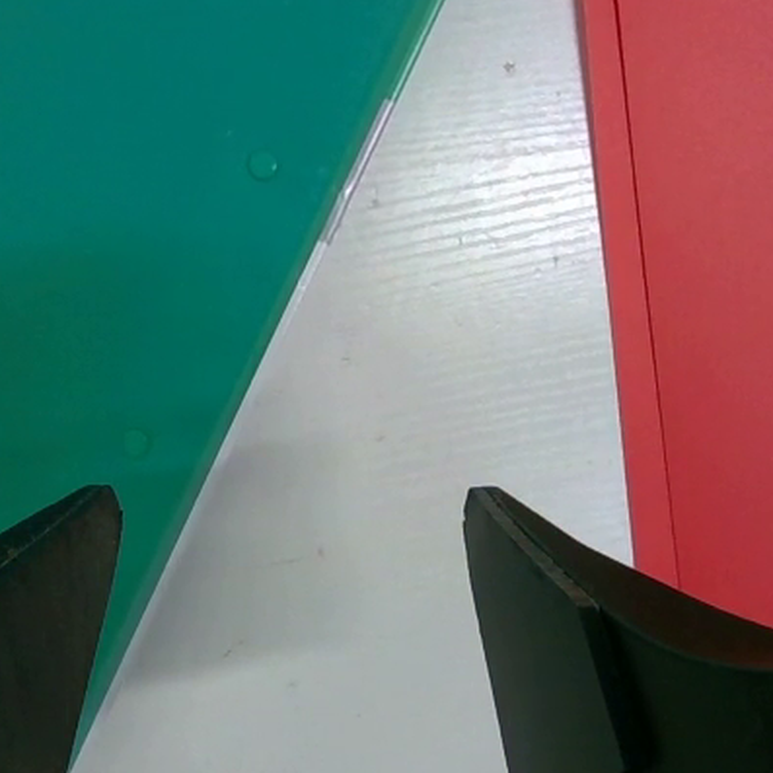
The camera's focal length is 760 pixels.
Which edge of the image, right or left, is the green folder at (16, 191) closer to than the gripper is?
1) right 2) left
2) left
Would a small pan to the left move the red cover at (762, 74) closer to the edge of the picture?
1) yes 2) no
1) yes
